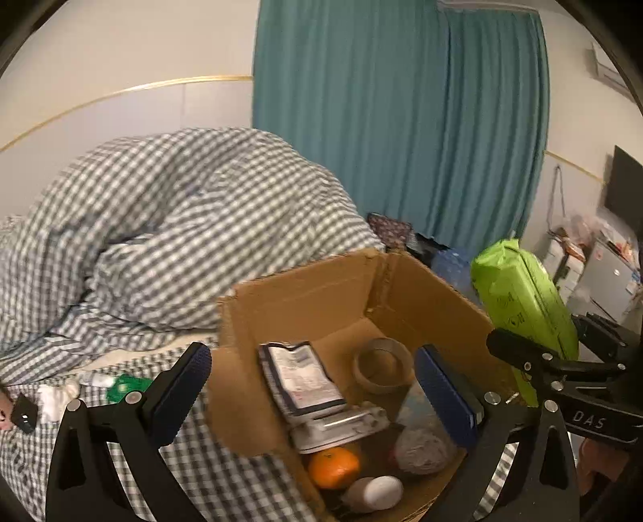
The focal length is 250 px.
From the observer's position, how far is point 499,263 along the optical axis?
0.12 m

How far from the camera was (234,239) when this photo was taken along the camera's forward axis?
34.3cm

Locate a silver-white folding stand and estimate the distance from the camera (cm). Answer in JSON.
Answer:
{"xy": [341, 425], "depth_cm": 22.6}

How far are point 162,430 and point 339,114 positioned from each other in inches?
62.53

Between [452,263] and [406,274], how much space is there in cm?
136.7

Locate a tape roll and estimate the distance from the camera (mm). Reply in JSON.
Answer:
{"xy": [383, 371], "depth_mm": 343}

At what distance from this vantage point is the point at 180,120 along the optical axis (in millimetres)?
834

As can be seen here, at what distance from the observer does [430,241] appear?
2.12 m

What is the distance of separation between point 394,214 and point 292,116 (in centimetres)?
119.5

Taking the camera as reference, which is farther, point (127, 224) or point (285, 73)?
point (285, 73)

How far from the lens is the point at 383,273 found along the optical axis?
1.205 ft

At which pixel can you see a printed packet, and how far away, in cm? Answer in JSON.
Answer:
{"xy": [301, 377], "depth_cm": 28.4}

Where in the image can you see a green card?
(124, 388)

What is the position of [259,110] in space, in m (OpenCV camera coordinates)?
(-0.264, -0.833, 1.037)

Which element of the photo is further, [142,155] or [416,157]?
[416,157]

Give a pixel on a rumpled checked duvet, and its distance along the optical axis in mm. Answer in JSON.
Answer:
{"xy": [181, 225], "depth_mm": 322}

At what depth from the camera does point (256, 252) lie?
1.210 feet

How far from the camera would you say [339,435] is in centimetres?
22.1

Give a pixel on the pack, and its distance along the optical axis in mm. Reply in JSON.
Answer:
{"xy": [522, 296], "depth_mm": 106}

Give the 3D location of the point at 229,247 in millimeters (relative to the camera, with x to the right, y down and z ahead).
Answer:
(-118, -39, 341)

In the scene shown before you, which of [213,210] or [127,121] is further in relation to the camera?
[127,121]

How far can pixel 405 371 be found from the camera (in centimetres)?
33.1

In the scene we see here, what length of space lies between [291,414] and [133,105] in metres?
1.24
